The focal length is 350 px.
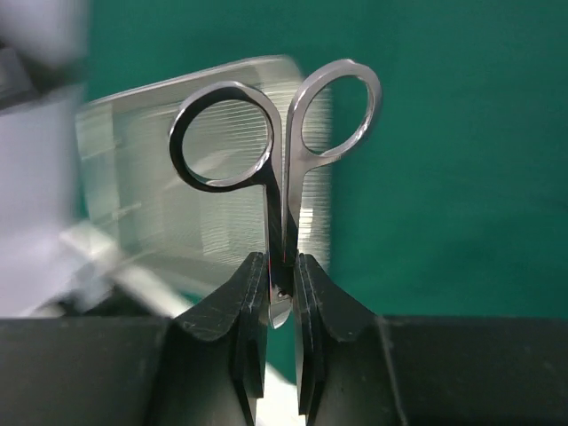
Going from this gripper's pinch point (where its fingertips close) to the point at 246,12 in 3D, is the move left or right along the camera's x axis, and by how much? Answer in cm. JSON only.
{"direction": "left", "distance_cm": 3.7}

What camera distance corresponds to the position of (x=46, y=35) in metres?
0.57

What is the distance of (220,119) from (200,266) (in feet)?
0.66

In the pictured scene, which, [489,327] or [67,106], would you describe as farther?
[67,106]

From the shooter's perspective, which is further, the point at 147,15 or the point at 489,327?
the point at 147,15

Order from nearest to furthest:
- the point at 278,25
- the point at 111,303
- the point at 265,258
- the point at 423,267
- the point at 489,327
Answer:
1. the point at 489,327
2. the point at 265,258
3. the point at 423,267
4. the point at 278,25
5. the point at 111,303

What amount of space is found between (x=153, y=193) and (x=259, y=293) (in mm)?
462

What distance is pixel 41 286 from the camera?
0.74 meters

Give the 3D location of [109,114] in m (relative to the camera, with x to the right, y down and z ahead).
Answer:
(-0.266, -0.151, 0.535)

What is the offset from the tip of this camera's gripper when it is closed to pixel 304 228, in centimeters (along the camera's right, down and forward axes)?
(2.8, 0.0, 23.4)

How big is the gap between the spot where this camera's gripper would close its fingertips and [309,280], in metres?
0.04

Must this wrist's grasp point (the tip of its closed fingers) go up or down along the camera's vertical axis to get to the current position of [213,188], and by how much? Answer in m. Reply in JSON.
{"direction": "up", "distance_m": 0.026}

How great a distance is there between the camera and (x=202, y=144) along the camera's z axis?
448mm

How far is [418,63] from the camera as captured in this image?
29.9cm

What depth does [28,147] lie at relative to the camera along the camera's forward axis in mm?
630

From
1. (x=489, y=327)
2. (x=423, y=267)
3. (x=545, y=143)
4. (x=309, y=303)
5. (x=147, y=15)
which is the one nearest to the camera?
(x=489, y=327)

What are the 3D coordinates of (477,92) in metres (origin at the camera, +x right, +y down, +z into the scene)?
(0.157, -0.096, 0.278)

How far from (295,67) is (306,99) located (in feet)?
0.94

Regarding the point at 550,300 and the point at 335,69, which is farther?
the point at 550,300

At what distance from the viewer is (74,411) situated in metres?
0.03

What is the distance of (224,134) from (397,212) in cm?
22.4

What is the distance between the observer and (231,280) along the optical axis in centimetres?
10.6

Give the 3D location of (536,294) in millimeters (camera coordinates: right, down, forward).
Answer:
(202, 66, 275)

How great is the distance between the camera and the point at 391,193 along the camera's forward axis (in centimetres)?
32.6

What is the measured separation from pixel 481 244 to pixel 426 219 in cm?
4.8

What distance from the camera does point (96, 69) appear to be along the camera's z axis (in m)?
0.56

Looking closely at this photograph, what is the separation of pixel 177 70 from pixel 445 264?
0.40 meters
